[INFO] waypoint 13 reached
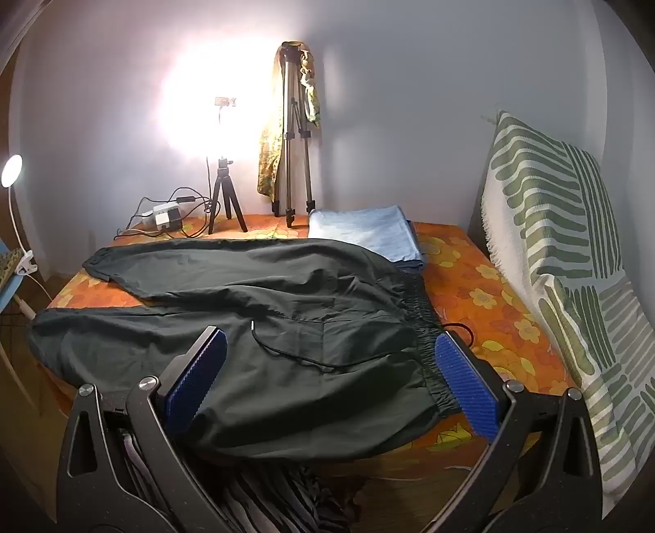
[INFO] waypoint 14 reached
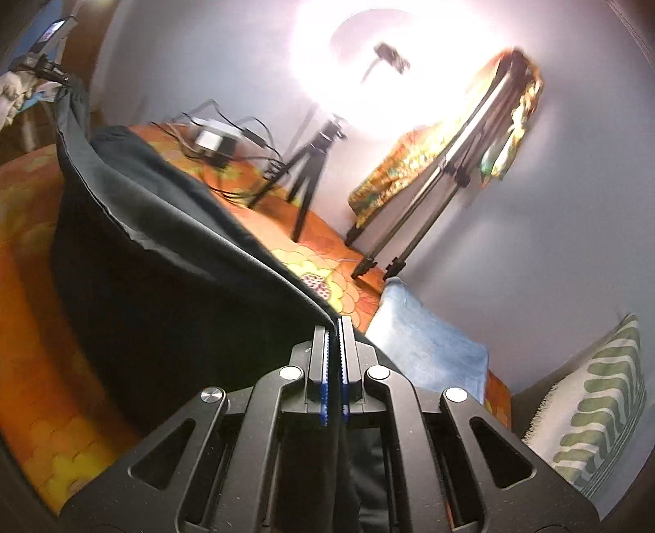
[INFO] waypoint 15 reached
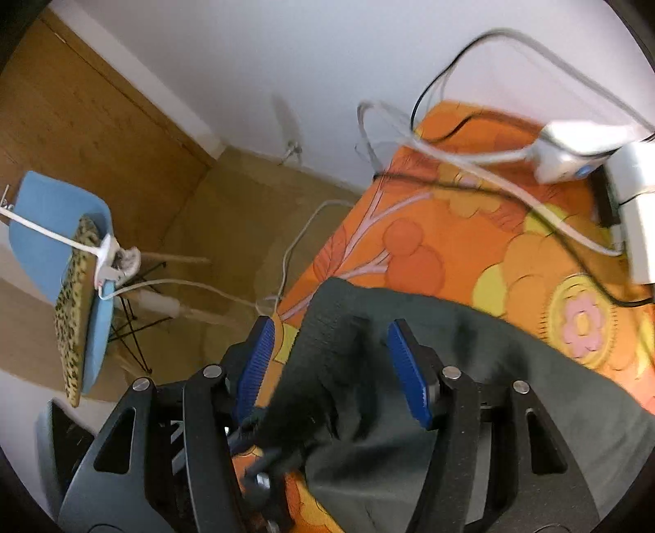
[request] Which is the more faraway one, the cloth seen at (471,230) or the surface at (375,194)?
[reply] surface at (375,194)
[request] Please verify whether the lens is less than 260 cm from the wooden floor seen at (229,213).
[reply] yes
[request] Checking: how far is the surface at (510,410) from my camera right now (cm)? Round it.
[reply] 5
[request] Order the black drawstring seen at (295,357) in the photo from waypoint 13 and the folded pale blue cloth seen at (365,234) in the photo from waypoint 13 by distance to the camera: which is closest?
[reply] black drawstring
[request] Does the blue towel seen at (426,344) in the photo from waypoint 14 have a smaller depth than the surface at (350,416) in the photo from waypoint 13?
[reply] no
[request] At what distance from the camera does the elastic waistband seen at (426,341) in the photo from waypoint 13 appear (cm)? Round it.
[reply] 34
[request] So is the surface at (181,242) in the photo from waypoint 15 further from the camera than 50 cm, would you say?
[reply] yes
